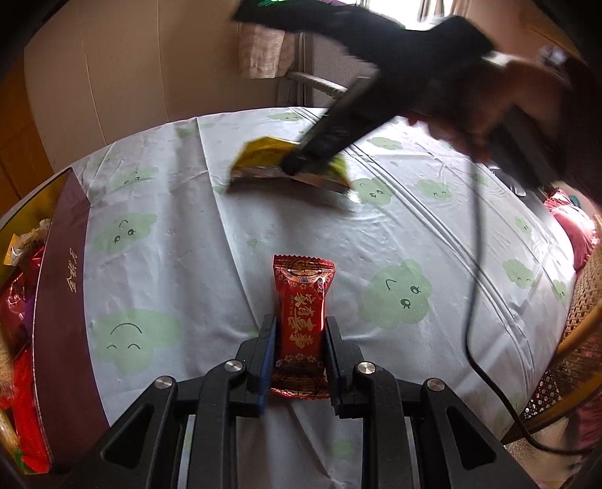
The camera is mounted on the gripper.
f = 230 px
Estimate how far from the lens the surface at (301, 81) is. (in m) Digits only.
0.777
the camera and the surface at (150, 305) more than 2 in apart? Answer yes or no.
yes
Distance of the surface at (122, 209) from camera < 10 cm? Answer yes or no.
no
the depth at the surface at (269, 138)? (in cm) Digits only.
19.0
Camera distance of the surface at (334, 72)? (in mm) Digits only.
790
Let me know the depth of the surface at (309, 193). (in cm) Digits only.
20.1
